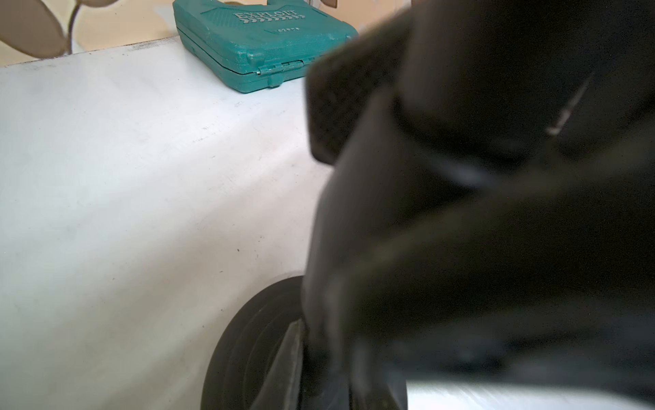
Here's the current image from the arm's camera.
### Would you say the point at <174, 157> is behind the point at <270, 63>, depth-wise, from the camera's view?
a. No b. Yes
a.

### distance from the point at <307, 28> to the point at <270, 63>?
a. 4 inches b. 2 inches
a.

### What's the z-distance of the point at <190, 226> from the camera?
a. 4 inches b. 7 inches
b.

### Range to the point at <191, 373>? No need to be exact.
5 inches

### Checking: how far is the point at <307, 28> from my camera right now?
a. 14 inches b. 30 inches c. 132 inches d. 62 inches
a.

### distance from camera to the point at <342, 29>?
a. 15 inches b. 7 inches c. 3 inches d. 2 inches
a.

